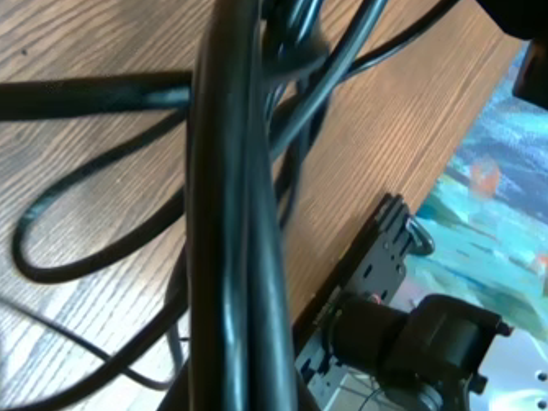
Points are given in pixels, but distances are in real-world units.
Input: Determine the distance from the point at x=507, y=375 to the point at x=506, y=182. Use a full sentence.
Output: Measured point to point, the point at x=507, y=375 and the point at x=506, y=182 are 786 millimetres apart.
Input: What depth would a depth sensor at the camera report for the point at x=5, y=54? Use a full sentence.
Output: Seen from the camera, the point at x=5, y=54 lies at a depth of 308 millimetres.
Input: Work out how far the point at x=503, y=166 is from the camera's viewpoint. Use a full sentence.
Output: From the lens, the point at x=503, y=166 is about 1056 millimetres away.
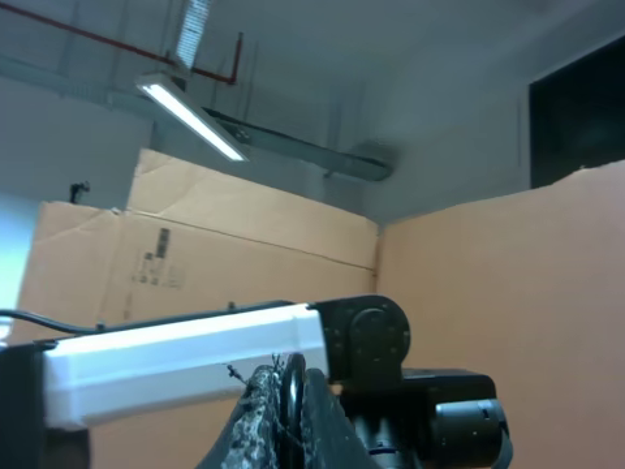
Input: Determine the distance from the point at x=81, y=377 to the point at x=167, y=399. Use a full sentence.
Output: Measured point to point, the point at x=81, y=377 and the point at x=167, y=399 are 56 millimetres apart.
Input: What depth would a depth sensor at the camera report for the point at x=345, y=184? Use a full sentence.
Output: Seen from the camera, the point at x=345, y=184 lies at a depth of 3831 millimetres.
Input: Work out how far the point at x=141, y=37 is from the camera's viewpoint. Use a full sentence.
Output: From the lens, the point at x=141, y=37 is about 3459 millimetres away.
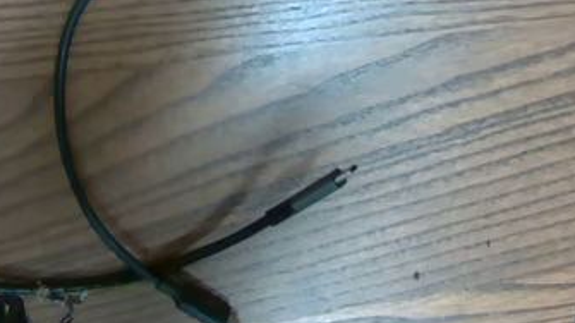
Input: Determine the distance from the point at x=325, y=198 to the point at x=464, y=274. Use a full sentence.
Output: Measured point to point, the point at x=325, y=198 and the point at x=464, y=274 are 77 millimetres apart.
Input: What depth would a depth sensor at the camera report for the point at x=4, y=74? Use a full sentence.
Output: Seen from the camera, the point at x=4, y=74 lies at a depth of 223 millimetres.
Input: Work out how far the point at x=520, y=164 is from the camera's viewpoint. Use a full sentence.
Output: From the lens, the point at x=520, y=164 is about 252 millimetres away.
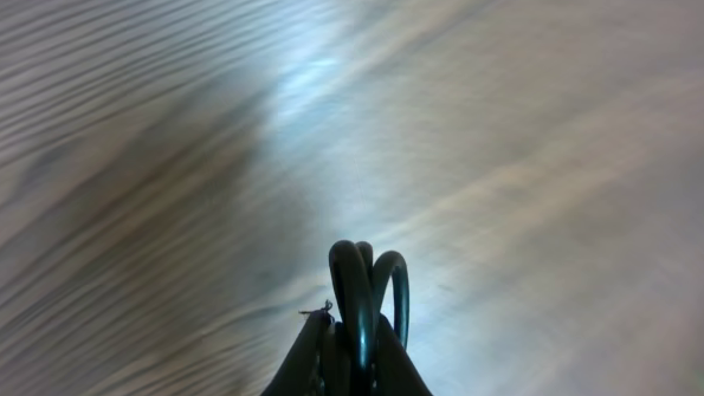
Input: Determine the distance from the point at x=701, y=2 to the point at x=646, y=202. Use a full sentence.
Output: Measured point to point, the point at x=701, y=2 and the point at x=646, y=202 are 142 millimetres apart.
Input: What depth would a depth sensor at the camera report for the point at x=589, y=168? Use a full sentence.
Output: Seen from the camera, the point at x=589, y=168 lies at a depth of 267 millimetres.
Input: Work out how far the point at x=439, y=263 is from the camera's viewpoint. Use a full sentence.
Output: From the lens, the point at x=439, y=263 is about 252 millimetres away.
